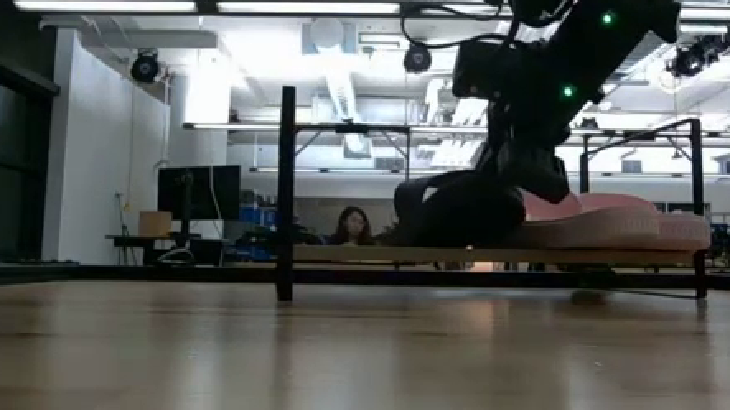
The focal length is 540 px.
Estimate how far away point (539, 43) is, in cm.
43.5
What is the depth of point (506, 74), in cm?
41.6
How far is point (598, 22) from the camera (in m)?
0.38
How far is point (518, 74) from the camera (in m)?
0.42
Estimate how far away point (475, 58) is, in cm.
43.0
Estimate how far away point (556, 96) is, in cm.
42.1
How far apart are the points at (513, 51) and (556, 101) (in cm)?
5.9
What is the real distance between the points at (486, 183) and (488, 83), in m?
0.13
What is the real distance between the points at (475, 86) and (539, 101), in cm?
5.8
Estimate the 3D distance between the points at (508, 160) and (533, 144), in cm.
3.3
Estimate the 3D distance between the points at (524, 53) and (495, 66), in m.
0.06
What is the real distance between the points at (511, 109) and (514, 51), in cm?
5.3
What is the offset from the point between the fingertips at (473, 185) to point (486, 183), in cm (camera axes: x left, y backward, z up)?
-1.0, 1.4, 0.1
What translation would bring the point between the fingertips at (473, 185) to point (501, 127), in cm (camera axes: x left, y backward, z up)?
-1.9, 3.7, 5.1
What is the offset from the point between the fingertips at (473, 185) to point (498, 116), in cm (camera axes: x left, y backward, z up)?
-1.6, 4.0, 6.0
